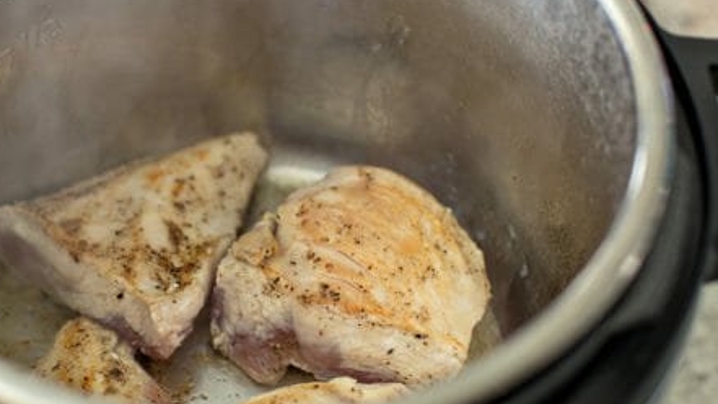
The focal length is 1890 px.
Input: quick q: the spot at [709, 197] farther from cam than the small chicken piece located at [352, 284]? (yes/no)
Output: no
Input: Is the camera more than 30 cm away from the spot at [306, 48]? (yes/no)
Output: yes
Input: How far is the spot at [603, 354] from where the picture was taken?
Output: It's roughly 53.4 cm from the lens.
